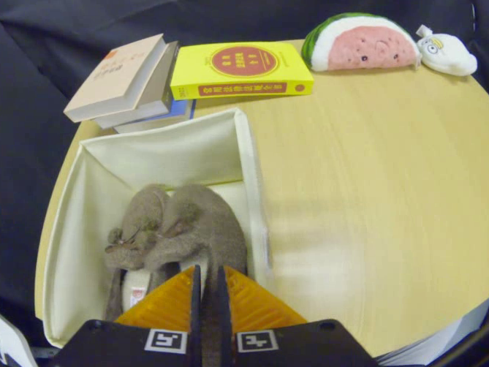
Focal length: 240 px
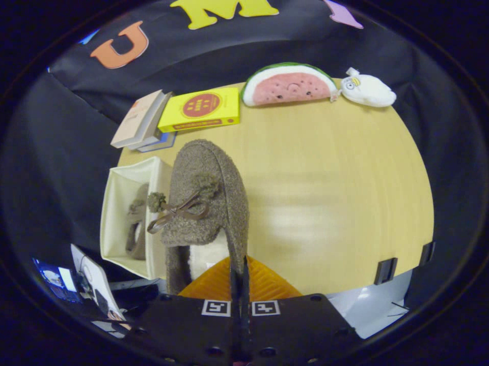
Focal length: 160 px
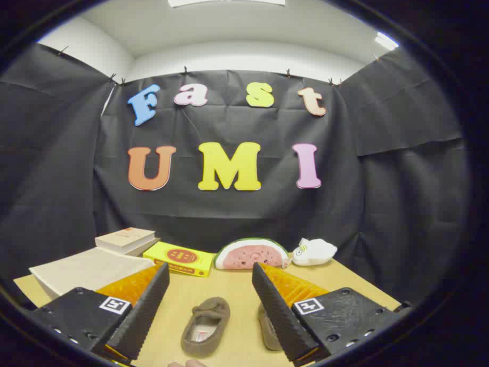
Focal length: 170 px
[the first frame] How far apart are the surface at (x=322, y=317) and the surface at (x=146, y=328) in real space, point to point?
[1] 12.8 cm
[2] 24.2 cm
[2]
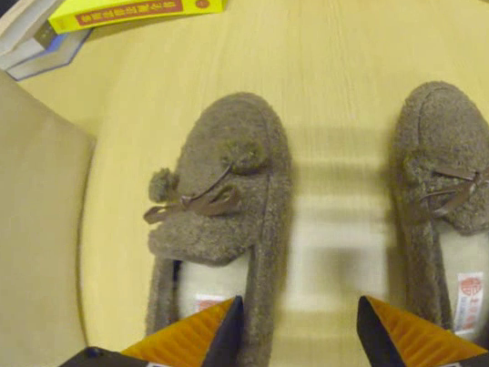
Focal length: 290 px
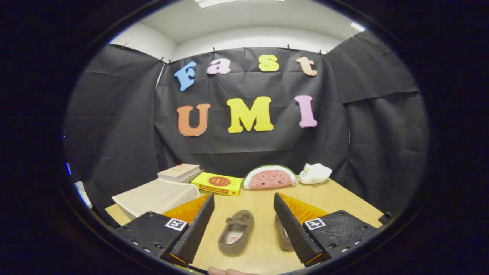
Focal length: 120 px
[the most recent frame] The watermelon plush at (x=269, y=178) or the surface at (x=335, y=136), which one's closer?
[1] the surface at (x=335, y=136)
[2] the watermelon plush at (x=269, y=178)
[2]
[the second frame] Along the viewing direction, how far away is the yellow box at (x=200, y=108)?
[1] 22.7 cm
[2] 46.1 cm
[2]
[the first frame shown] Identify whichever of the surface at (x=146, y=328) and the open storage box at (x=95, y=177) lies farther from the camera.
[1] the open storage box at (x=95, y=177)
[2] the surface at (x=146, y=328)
[1]
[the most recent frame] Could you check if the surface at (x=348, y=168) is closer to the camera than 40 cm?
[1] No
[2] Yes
[1]
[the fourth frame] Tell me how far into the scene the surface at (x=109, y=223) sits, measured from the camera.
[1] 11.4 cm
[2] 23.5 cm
[2]
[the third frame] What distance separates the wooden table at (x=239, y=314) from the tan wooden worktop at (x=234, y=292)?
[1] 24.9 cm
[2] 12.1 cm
[2]
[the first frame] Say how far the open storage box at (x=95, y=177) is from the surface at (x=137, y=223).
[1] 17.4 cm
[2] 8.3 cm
[2]
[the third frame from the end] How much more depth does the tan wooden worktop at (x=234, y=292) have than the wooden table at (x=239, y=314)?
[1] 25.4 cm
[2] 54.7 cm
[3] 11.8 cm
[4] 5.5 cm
[3]
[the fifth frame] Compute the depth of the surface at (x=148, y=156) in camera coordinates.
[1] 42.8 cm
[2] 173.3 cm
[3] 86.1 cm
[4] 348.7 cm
[3]
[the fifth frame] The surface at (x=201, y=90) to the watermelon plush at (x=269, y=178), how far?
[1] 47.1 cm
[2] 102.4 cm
[2]
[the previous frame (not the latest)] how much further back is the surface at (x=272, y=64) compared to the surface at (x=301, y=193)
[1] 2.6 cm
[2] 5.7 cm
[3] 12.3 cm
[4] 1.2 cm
[2]
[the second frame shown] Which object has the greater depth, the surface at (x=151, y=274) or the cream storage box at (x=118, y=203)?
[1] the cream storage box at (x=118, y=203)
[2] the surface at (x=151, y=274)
[1]
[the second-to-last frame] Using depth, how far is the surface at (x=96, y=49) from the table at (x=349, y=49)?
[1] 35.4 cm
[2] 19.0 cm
[1]
